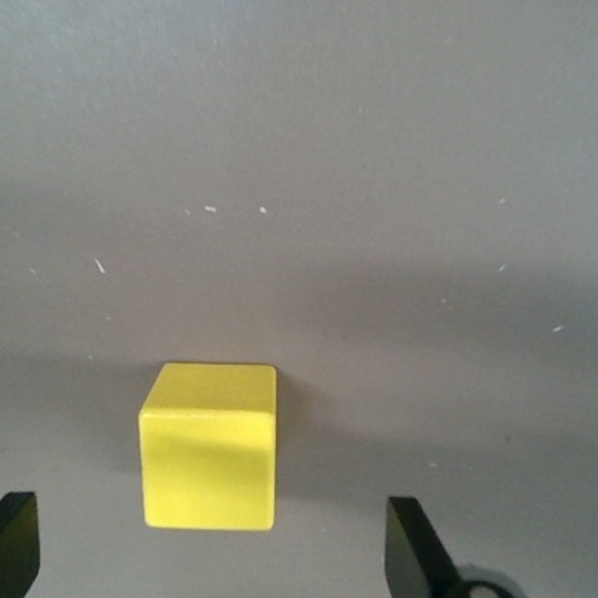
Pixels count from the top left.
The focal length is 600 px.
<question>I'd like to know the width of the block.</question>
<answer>approx. 5.1cm</answer>
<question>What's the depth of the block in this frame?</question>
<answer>approx. 22.2cm</answer>
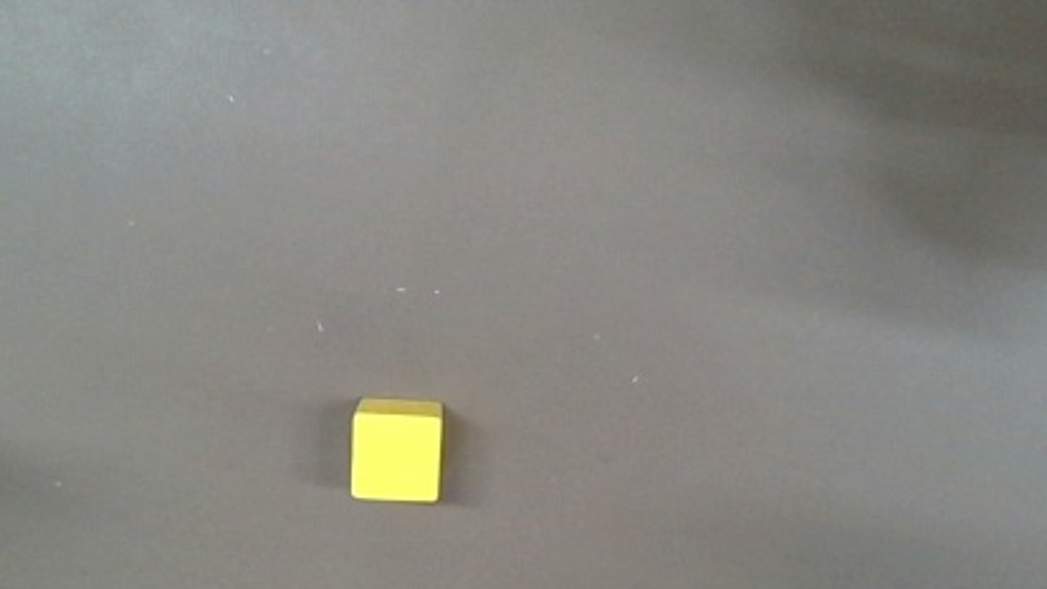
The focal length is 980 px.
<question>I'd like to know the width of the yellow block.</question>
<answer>approx. 5.3cm</answer>
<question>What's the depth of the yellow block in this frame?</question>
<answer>approx. 55.6cm</answer>
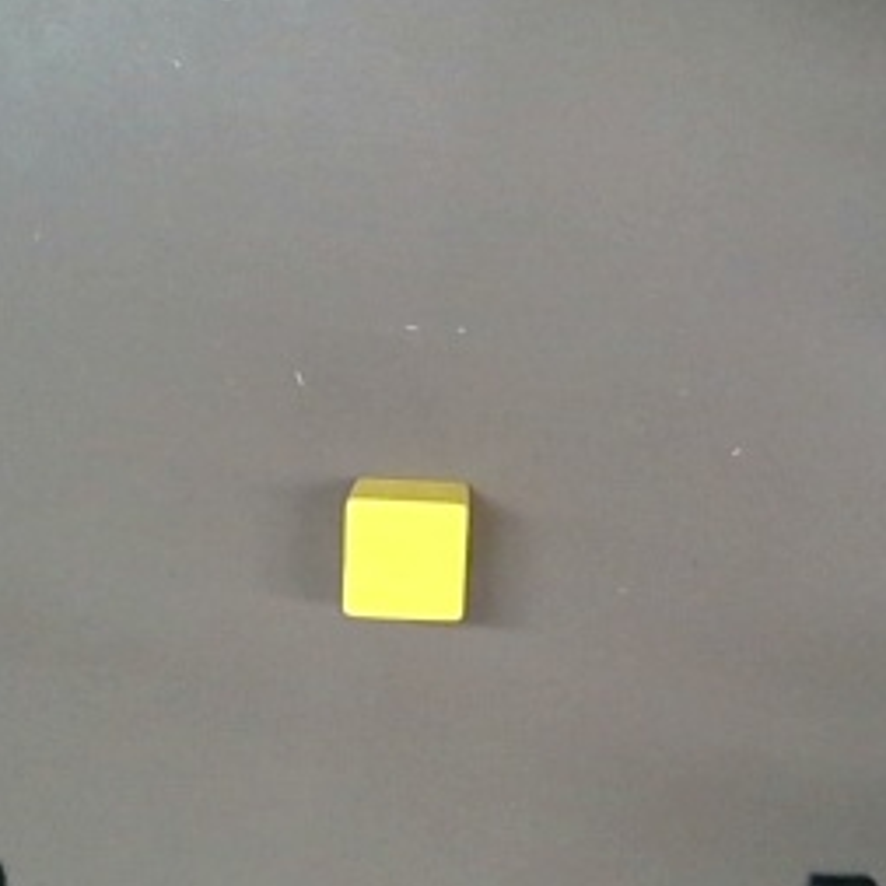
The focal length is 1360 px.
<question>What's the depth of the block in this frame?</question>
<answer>approx. 55.6cm</answer>
